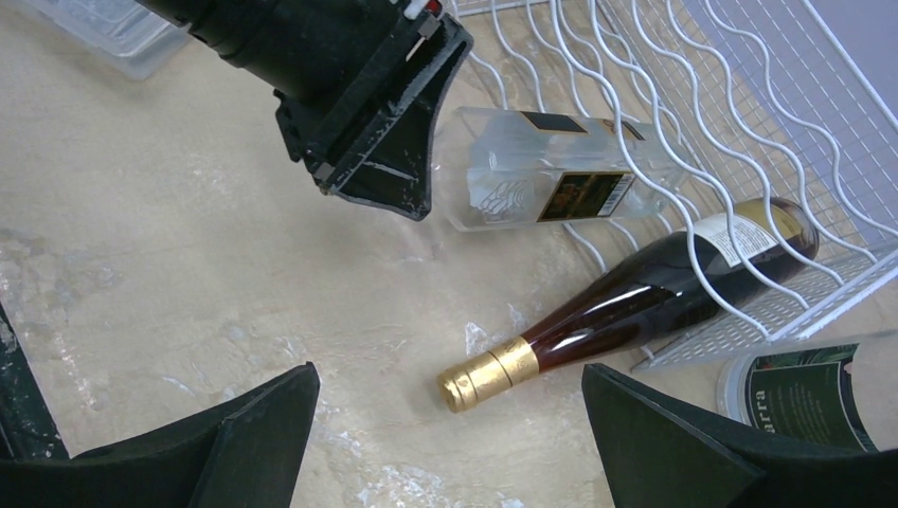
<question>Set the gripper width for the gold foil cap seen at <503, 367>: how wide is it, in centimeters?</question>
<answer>2.6cm</answer>
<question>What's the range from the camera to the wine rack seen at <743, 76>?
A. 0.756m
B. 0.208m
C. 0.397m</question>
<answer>C.</answer>
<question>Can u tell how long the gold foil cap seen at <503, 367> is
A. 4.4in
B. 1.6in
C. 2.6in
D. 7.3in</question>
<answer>C.</answer>
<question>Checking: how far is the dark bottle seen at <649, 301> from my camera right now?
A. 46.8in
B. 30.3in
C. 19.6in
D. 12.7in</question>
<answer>D.</answer>
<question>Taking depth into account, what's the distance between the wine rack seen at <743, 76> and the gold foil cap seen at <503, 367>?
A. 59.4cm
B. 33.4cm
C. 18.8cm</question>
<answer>B.</answer>
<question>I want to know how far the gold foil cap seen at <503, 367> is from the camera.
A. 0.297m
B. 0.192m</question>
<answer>A.</answer>
